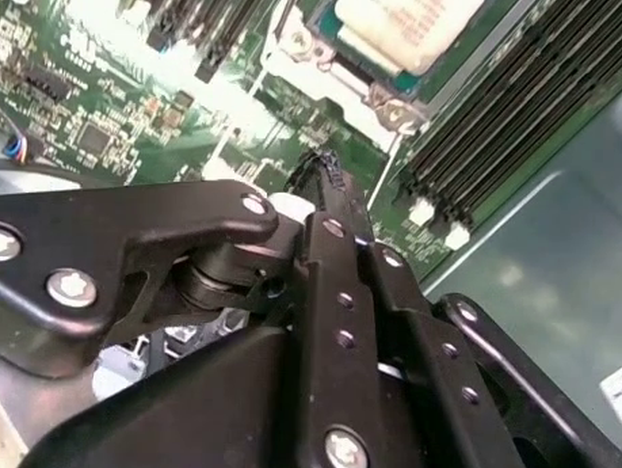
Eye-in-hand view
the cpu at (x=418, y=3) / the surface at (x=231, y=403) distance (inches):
6.6
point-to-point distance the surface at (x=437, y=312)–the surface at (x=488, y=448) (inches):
1.9
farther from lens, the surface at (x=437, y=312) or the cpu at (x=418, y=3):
cpu at (x=418, y=3)
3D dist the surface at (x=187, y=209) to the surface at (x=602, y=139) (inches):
7.1
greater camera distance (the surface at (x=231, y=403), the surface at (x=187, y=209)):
surface at (x=187, y=209)
